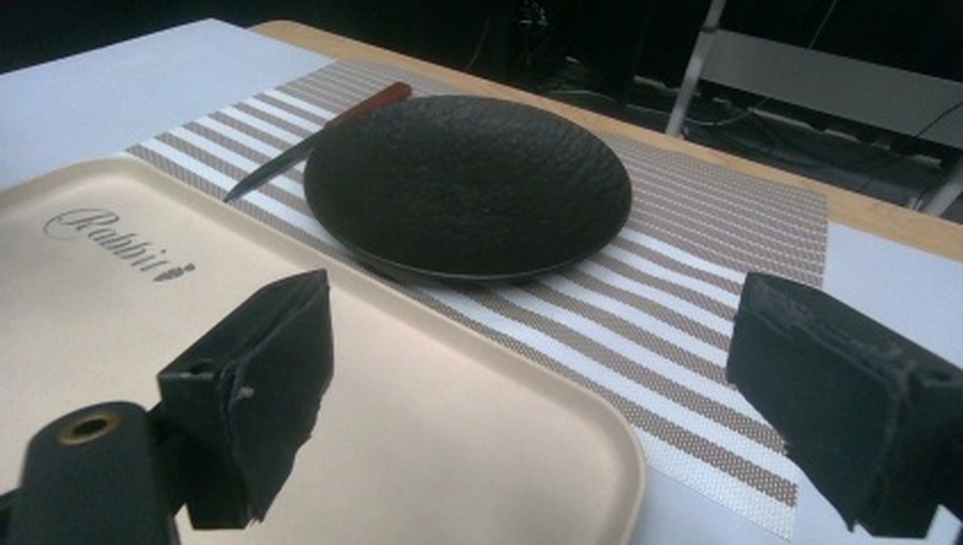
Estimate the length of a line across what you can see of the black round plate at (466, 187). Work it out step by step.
True size ≈ 20.1 cm
Edge pixels: (305, 175), (629, 200)
Apparent size = √((629 - 305)² + (200 - 175)²) = 325 px
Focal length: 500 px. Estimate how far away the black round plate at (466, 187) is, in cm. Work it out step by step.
Depth = focal length × true size / apparent size = 500 × 20.1 / 325 = 30.9 cm
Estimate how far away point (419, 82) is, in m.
0.475
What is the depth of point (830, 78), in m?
1.360
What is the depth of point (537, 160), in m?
0.356
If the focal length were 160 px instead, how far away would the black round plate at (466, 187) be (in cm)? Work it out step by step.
Depth = focal length × true size / apparent size = 160 × 20.1 / 325 = 9.9 cm
